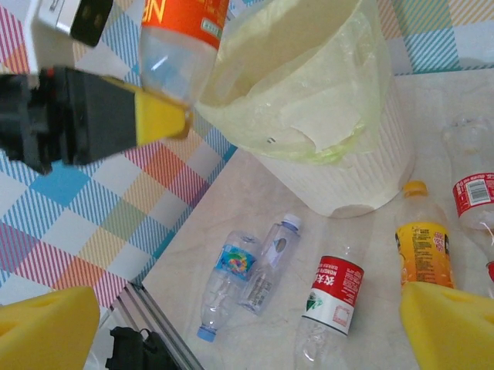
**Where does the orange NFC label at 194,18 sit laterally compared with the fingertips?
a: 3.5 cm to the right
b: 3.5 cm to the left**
b

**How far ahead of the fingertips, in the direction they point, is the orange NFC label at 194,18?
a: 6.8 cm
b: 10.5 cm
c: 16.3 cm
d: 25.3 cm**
c

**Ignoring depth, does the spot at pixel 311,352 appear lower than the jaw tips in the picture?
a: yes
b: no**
a

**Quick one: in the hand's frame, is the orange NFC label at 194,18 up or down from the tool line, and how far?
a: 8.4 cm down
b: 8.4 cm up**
b

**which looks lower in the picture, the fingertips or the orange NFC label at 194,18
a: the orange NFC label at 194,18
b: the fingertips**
b

